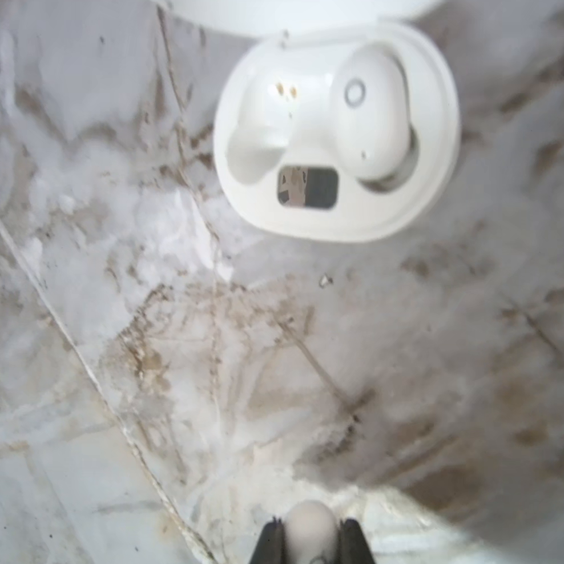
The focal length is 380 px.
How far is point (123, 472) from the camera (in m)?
0.173
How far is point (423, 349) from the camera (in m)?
0.098
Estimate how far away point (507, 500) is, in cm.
9.3
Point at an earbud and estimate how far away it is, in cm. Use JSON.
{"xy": [371, 120], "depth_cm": 7.8}
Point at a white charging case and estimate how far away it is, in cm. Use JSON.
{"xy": [310, 24], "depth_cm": 8.4}
